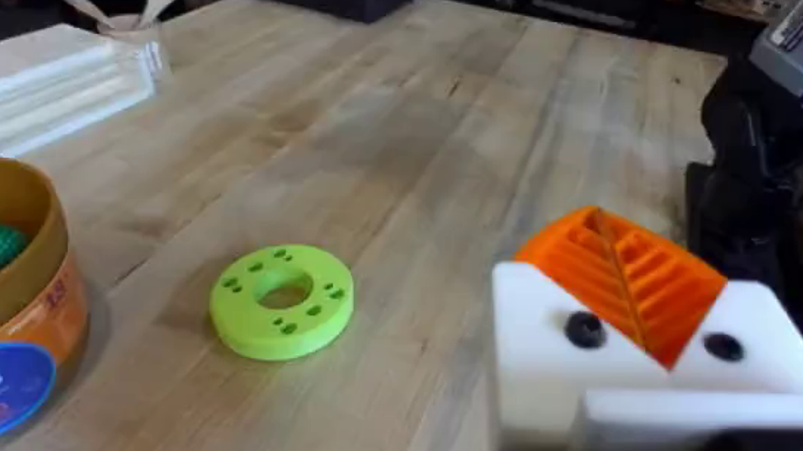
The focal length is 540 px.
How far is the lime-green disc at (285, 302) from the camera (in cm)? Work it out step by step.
True size ≈ 8.7 cm
Opposite edges: (209, 302), (352, 302)
Size in the image = 352 − 209 = 143 px
Depth = focal length × true size ÷ size in the image = 540 × 8.7 ÷ 143 = 32.9 cm
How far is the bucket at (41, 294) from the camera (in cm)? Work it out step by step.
True size ≈ 12.0 cm
Opposite edges: (42, 174), (42, 404)
Size in the image = 404 − 174 = 230 px
Depth = focal length × true size ÷ size in the image = 540 × 12.0 ÷ 230 = 28.2 cm
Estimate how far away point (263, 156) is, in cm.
50.0
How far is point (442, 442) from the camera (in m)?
0.30
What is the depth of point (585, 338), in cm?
11.1
